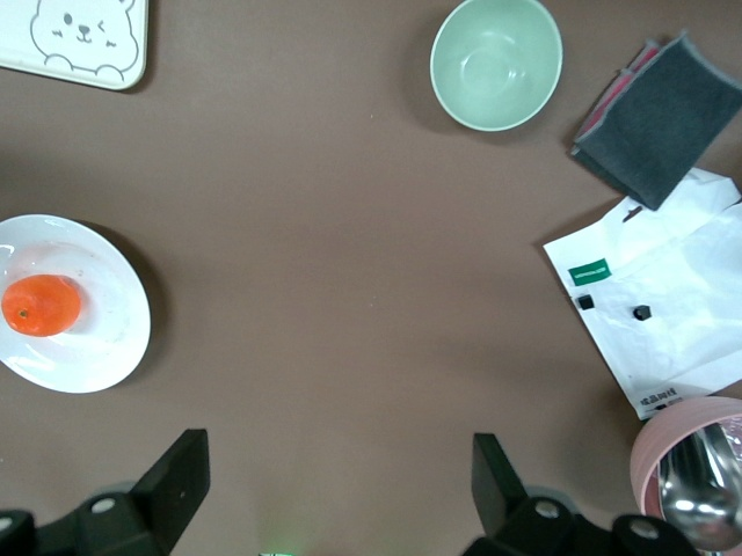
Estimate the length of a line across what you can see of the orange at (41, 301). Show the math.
Physical size ~ 7.1 cm
Opposite edges: (41, 275), (41, 336)
Size in pixels = 336 - 275 = 61 px
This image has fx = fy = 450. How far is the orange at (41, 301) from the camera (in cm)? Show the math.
Distance from the camera = focal length * physical size / size in pixels = 450 * 7.1 / 61 = 52.4 cm
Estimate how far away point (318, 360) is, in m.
0.56
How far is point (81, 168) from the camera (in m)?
0.51
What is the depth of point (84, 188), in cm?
51.9
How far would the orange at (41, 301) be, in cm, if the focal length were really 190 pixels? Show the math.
Distance from the camera = focal length * physical size / size in pixels = 190 * 7.1 / 61 = 22.1 cm
